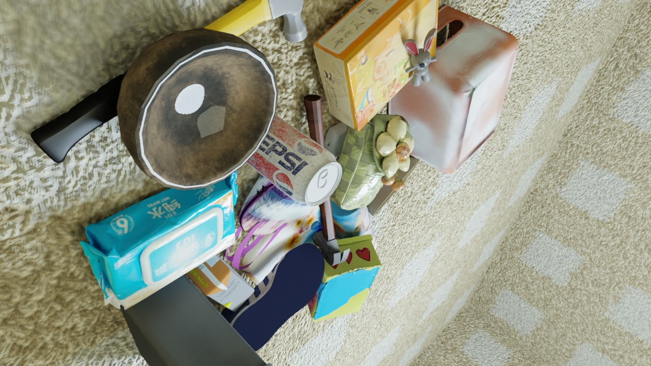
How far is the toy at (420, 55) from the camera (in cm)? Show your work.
Edge pixels: (428, 31), (429, 81)
True size ≈ 7.2 cm
Apparent size = sqrt((429 - 428)^2 + (81 - 31)^2) = 50 px
Focal length ≈ 470 px
Depth = focal length * true size / apparent size = 470 * 7.2 / 50 = 67.7 cm
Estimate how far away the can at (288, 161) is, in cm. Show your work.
Edge pixels: (261, 143), (334, 191)
True size ≈ 11.7 cm
Apparent size = sqrt((334 - 261)^2 + (191 - 143)^2) = 87 px
Depth = focal length * true size / apparent size = 470 * 11.7 / 87 = 63.2 cm
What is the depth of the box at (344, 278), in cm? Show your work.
Edge pixels: (367, 234), (326, 319)
True size ≈ 19.6 cm
Apparent size = sqrt((367 - 326)^2 + (319 - 234)^2) = 94 px
Depth = focal length * true size / apparent size = 470 * 19.6 / 94 = 98.0 cm
